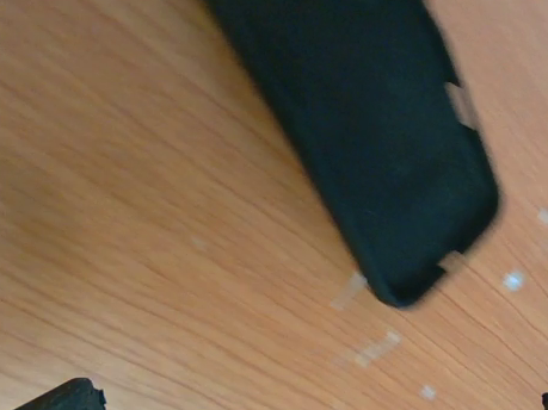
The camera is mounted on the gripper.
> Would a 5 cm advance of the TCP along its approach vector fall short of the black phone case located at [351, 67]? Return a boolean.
true
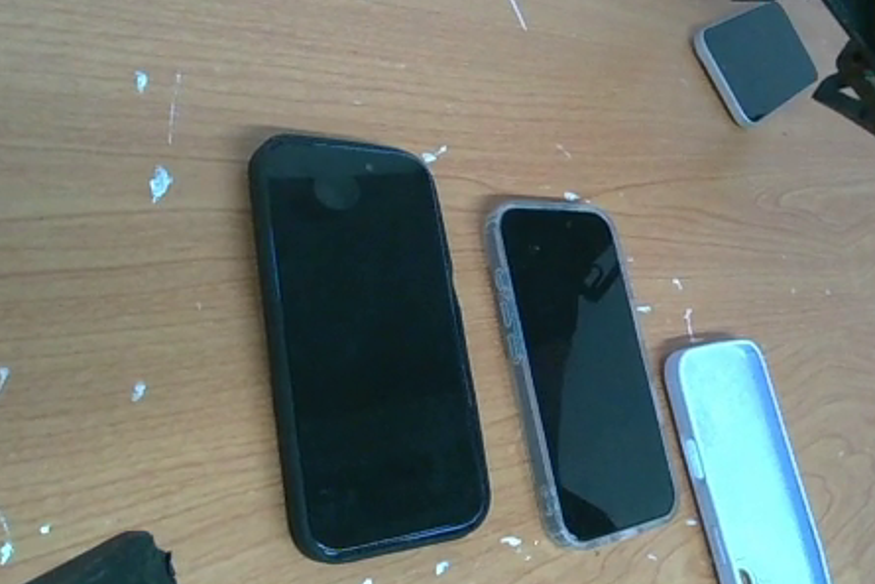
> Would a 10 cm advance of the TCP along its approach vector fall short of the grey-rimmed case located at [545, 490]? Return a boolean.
true
